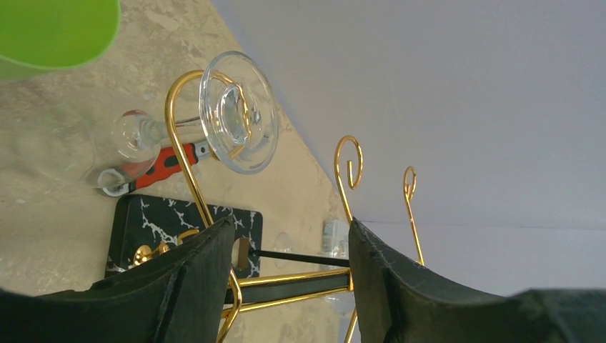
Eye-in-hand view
Give the depth of the rack @ (294, 277) relative to the camera. Give it in metres. Number only.
=> 0.215
Please report the distance between the lens and the spot at (488, 54). Give it in metres. Number only.
=> 0.468
Which object has the greater depth, the spot at (214, 248) or the spot at (1, 203)?
=> spot at (1, 203)
Looking at this photo, is the spot at (379, 315) farther from the camera than the spot at (550, 56)?
=> no
depth from camera for the spot at (384, 191)
Give it in metres. Number only.
=> 0.928
